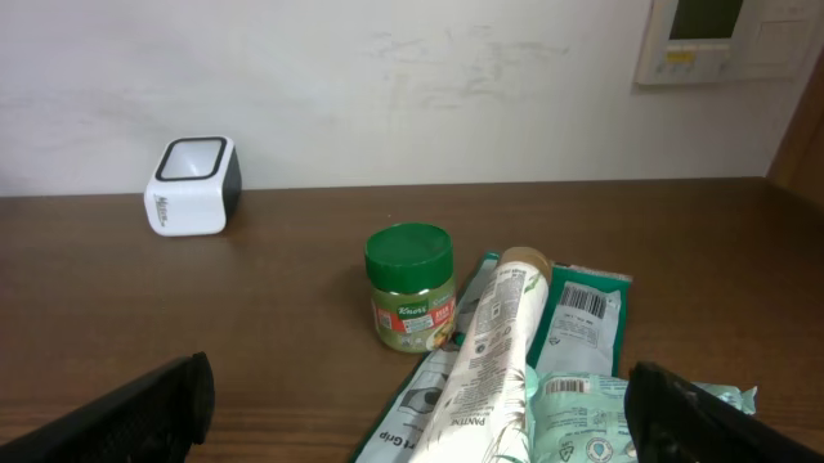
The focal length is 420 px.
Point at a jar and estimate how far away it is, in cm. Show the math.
Location: (407, 248)
Edge pixels: (407, 224), (414, 351)
Apparent span = sqrt((414 - 407)**2 + (351 - 224)**2) = 127 px
Physical span ~ 9.7 cm
Depth = focal length * physical span / apparent span = 420 * 9.7 / 127 = 32.1 cm
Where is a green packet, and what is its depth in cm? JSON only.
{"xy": [580, 335], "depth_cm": 32.6}
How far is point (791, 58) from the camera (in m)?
0.545
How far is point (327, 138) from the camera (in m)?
0.593
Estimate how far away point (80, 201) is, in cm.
57.8
